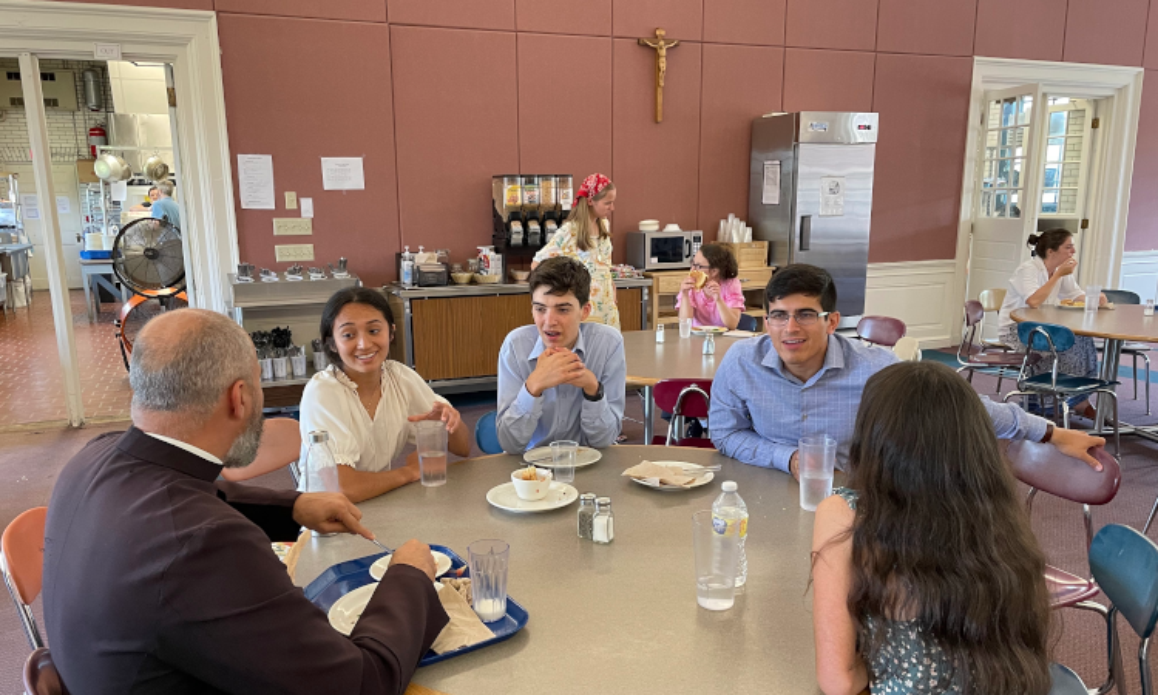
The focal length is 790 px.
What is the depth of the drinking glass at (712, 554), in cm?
154.4
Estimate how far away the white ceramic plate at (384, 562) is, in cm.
170.4
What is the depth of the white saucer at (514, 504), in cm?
210.0
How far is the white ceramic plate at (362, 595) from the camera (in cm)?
154.0
